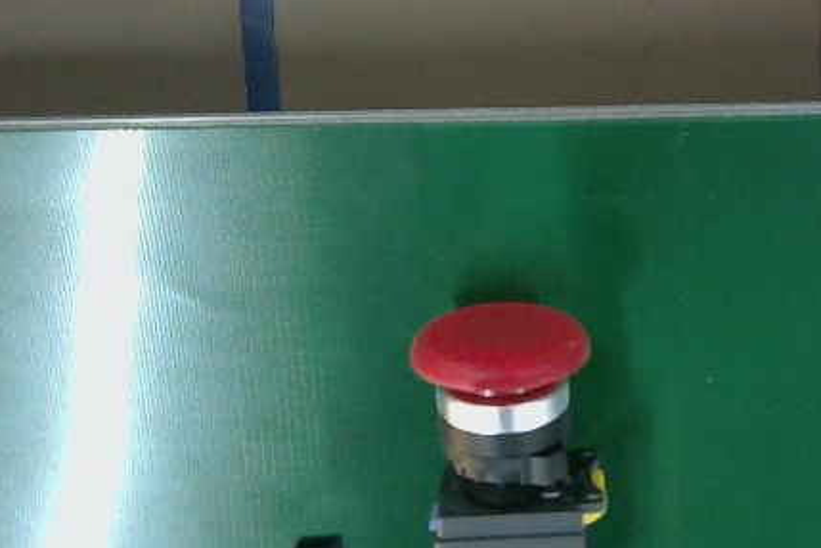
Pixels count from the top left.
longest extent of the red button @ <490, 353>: 3.8 centimeters.
